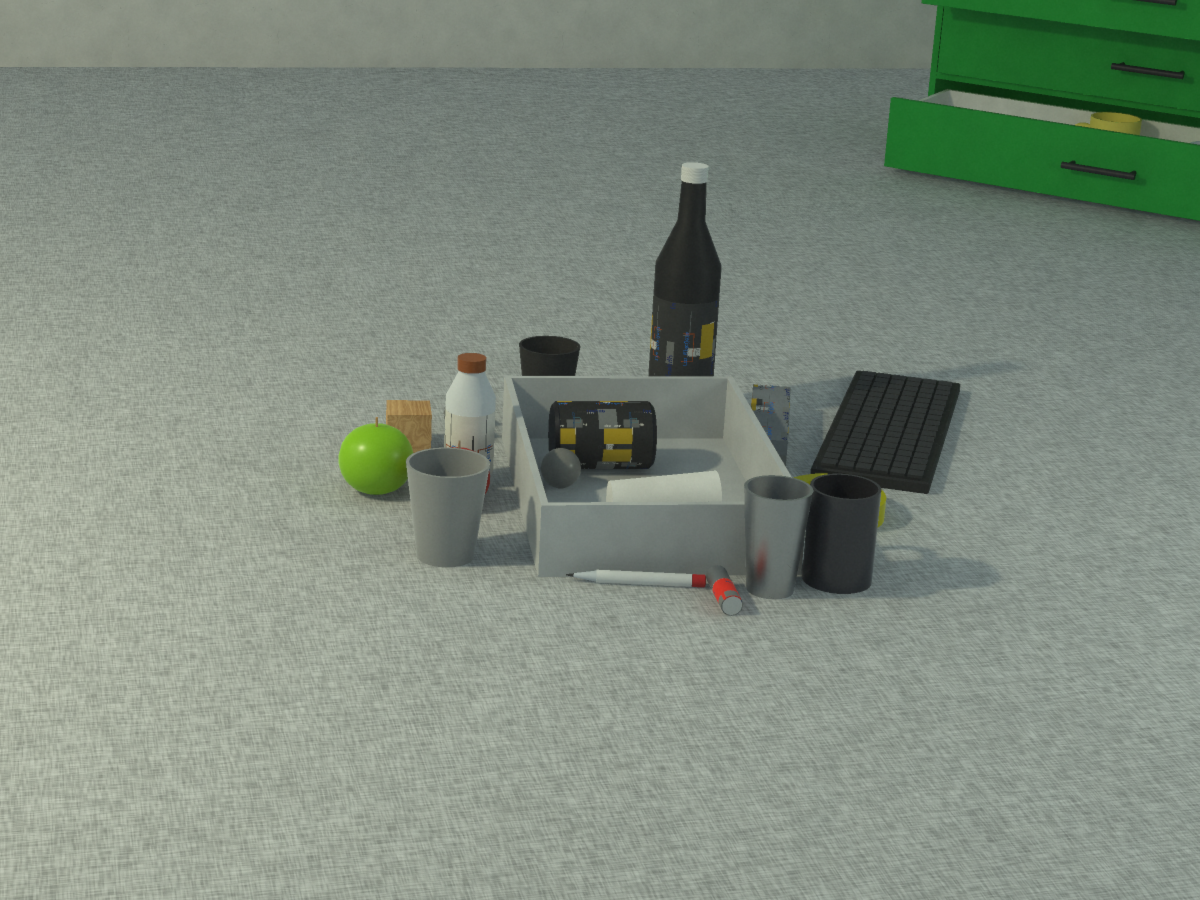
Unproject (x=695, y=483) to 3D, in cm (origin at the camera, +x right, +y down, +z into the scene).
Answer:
(9.6, 3.4, 214.1)

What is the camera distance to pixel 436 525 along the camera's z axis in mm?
2054

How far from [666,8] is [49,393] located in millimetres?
2359

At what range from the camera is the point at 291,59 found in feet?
14.332

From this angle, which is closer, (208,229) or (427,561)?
(427,561)

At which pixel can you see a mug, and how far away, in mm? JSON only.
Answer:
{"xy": [841, 533], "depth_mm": 2041}

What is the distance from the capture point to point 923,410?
2527mm

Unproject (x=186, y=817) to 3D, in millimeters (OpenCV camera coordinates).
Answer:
(-313, 278, 1618)

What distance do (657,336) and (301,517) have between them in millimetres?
506

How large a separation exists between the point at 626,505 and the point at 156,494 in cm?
51.0

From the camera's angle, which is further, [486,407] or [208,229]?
[208,229]

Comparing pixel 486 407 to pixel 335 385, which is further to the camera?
pixel 335 385

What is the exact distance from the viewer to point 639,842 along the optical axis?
161.7 cm

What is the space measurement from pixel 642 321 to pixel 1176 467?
75.8cm

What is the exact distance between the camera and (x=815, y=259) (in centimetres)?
319.5

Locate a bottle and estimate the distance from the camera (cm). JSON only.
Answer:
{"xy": [686, 288], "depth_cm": 241.8}

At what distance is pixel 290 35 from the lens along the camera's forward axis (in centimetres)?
435.1

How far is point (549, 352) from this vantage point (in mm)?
2498

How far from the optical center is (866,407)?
2527 mm
